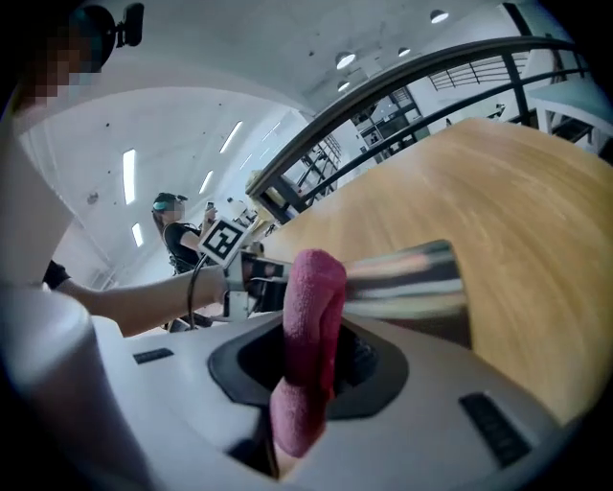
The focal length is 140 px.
Q1. Which is the more faraway one, the surface at (255, 138) or the surface at (403, 316)?
A. the surface at (403, 316)
B. the surface at (255, 138)
A1. B.

Q2. Estimate the camera's range to the surface at (354, 134).
A. 27.2 ft
B. 15.7 ft
A2. B.

Q3. Which of the surface at (404, 261) and the surface at (237, 134) is at the front, depth-wise?
A. the surface at (404, 261)
B. the surface at (237, 134)
A3. A.

